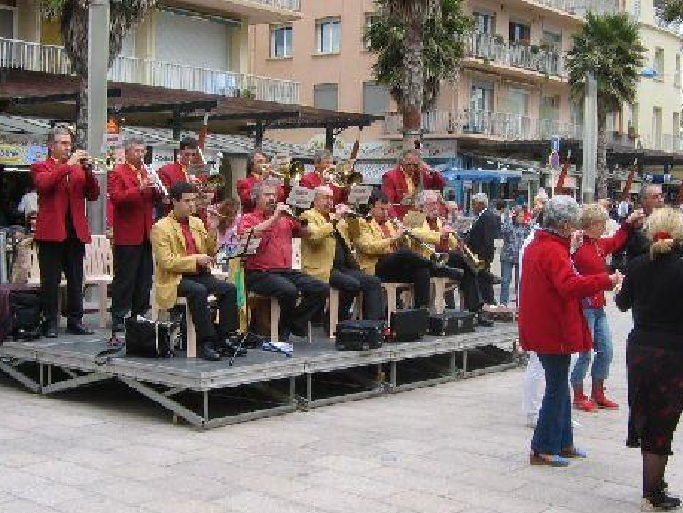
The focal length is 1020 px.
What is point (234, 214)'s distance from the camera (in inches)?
402

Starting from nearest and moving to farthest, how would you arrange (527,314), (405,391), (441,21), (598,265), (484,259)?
1. (527,314)
2. (598,265)
3. (405,391)
4. (484,259)
5. (441,21)

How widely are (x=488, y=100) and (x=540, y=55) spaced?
3500 mm

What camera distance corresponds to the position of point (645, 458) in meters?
6.10

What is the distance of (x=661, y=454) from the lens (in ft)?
19.7

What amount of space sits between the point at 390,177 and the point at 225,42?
2123 centimetres

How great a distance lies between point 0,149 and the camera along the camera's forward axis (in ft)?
71.3

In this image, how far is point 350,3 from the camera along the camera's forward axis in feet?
130

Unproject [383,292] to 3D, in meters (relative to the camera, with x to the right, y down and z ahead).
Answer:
(0.44, 0.37, 10.71)

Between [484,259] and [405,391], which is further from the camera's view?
[484,259]

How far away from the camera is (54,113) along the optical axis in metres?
27.3

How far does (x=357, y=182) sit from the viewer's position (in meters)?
11.6

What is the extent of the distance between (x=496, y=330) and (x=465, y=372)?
2.32ft

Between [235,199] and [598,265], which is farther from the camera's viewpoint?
[235,199]

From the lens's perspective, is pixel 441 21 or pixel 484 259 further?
pixel 441 21

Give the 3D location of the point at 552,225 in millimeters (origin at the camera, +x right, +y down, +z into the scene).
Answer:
(1402, -207, 6724)

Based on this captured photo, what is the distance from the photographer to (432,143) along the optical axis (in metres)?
40.1

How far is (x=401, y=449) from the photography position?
7.52m

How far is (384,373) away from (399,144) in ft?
95.1

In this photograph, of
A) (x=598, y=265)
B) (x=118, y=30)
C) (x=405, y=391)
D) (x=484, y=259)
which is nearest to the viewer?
(x=598, y=265)

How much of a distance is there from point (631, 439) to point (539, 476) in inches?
35.8

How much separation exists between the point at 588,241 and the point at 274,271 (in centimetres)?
297

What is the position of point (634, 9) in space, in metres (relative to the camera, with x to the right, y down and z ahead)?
(14.96, -12.61, 51.35)
